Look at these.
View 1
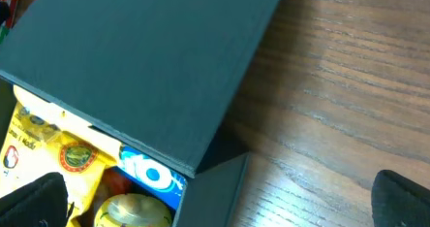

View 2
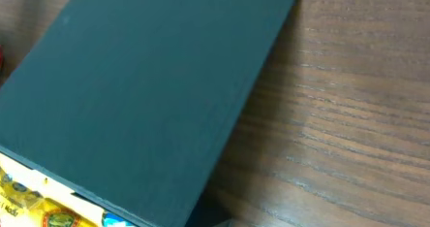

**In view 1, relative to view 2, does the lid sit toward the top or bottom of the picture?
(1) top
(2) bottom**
1

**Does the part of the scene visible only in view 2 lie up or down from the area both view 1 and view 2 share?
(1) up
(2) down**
1

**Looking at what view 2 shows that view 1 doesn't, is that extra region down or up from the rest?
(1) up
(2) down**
1

